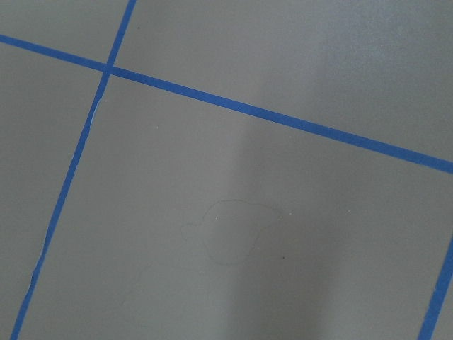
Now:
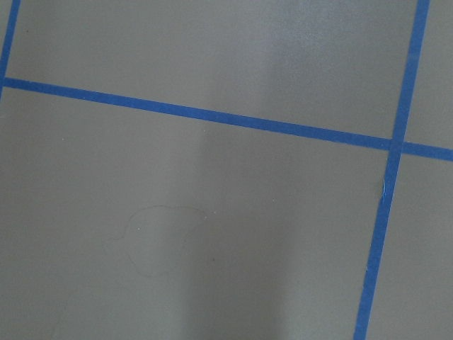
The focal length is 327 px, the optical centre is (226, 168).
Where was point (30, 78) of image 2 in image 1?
[135, 70]
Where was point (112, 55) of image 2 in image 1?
[212, 58]
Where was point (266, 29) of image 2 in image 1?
[362, 49]
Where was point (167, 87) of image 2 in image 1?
[260, 92]
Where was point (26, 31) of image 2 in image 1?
[137, 28]
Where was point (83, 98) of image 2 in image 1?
[181, 93]
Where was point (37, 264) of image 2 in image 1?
[118, 237]
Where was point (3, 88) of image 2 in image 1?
[110, 75]
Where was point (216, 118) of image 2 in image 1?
[303, 126]
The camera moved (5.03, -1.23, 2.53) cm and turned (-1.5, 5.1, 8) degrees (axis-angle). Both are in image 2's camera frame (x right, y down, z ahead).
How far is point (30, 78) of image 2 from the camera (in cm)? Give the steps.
Match in image 1: (135, 70)
Lens distortion: small
Corrected for the turn = (135, 70) rotated by (1.5, -5.1, -8) degrees = (88, 74)
Shift in x = 88 - 30 = 58 px
Pixels from centre = 88 - 226 = -138 px
Depth = (focal length × move right - pixels from centre × move ahead) / shift = (327 × 5.03 - (-138) × 2.53) / 58 = (1644.81 - (-349.14)) / 58 = 1993.95 / 58 = 34.4 cm
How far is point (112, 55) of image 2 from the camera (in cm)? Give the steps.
Match in image 1: (212, 58)
Lens distortion: small
Corrected for the turn = (212, 58) rotated by (1.5, -5.1, -8) degrees = (166, 52)
Shift in x = 166 - 112 = 54 px
Pixels from centre = 166 - 226 = -60 px
Depth = (focal length × move right - pixels from centre × move ahead) / shift = (327 × 5.03 - (-60) × 2.53) / 54 = (1644.81 - (-151.8)) / 54 = 1796.61 / 54 = 33.3 cm
